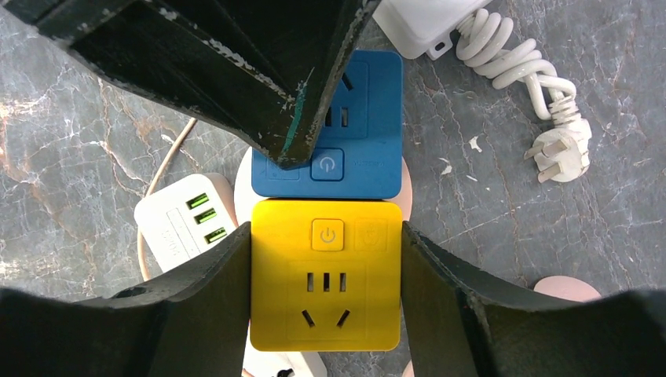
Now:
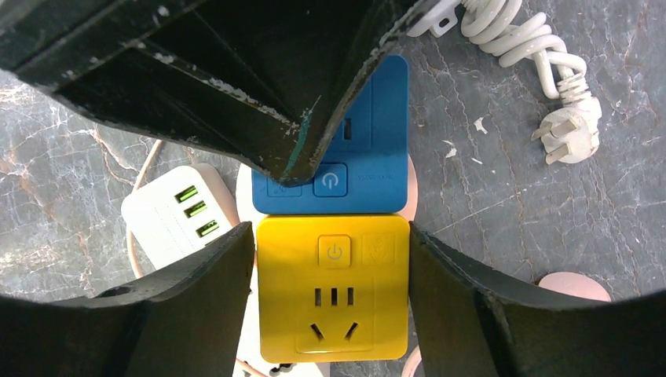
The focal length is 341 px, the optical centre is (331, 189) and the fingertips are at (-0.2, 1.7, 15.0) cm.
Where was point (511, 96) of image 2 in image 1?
[505, 117]
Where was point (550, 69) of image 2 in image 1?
[541, 91]
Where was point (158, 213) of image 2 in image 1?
[169, 218]
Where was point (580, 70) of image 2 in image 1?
[570, 93]
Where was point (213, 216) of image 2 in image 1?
[221, 223]
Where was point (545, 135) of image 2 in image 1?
[537, 154]
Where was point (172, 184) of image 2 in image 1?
[184, 191]
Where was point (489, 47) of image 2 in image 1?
[483, 70]
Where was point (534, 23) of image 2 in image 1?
[525, 48]
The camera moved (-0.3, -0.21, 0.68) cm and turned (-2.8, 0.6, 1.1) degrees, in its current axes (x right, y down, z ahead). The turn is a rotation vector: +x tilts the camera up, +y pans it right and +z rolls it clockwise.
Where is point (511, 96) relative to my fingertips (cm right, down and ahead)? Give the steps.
Match in image 1: (505, 117)
Lens distortion: small
Corrected for the turn = (505, 117) rotated by (2.8, -0.6, -1.1) degrees = (501, 96)
Parallax in x = 501 - 511 = -10 px
Pixels from centre = 501 - 331 = 170 px
Depth = (focal length · move right - pixels from centre · move ahead) / parallax = (341 · (-0.3) - 170 · 0.68) / (-10) = (-102.3 - 115.6) / (-10) = -217.9 / (-10) = 21.8 cm
Right of the camera ≈ 11.7 cm
Down from the camera ≈ -6.0 cm
From the fingertips = (right, down, depth) - fingertips = (11.7, -6.0, 21.8) - (-0.2, 1.7, 15.0) = (11.9, -7.7, 6.8) cm
Is that point where the fingertips would close? no
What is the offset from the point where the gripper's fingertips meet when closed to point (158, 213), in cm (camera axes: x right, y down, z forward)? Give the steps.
Match in image 1: (169, 218)
Lens distortion: small
Corrected for the turn = (169, 218) rotated by (2.8, -0.6, -1.1) degrees = (166, 205)
Parallax in x = 166 - 158 = 8 px, too small to triangulate
Depth by eye ≈ 18.2 cm
Right of the camera = (x - centre x) · depth / focal length = (158 - 331) · 18.2 / 341 = -9.2 cm
Down from the camera = (y - centre y) · depth / focal length = (213 - 189) · 18.2 / 341 = 1.3 cm
From the fingertips = (right, down, depth) - fingertips = (-9.2, 1.3, 18.2) - (-0.2, 1.7, 15.0) = (-9.0, -0.4, 3.2) cm
Is that point where the fingertips would close? no
